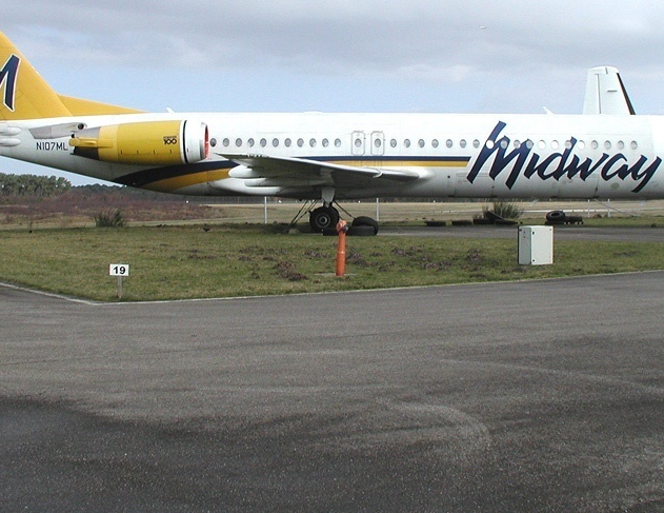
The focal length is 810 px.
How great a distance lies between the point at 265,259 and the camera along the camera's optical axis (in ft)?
56.3

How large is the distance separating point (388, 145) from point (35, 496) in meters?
24.1

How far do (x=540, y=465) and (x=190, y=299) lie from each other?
798cm

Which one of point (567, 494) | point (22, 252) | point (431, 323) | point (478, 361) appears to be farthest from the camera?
point (22, 252)

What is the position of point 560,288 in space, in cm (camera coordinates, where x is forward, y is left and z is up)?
(1265, -353, -48)

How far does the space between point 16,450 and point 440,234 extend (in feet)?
69.3

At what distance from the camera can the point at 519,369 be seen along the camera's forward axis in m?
6.80

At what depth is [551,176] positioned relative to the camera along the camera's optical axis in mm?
27361

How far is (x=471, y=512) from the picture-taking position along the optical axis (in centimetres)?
389

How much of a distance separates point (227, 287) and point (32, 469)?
27.9 feet

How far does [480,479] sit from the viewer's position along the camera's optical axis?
4295 millimetres

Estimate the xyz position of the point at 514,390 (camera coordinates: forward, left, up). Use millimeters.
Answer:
(6100, -1346, -983)

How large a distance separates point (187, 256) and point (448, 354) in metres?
11.1

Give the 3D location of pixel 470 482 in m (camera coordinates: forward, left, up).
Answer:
(4.25, -0.71, -1.15)

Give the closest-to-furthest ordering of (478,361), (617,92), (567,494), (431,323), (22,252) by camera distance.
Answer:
(567,494), (478,361), (431,323), (22,252), (617,92)

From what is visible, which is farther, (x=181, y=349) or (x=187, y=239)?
(x=187, y=239)

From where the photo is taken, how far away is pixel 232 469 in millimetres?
4455

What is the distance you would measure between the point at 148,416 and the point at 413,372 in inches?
89.3

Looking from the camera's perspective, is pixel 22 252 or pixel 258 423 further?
pixel 22 252

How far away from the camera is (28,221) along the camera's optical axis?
121ft

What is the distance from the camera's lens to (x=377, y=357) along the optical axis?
7.32 meters

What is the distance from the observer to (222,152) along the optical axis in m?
26.8

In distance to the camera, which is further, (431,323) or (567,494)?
(431,323)
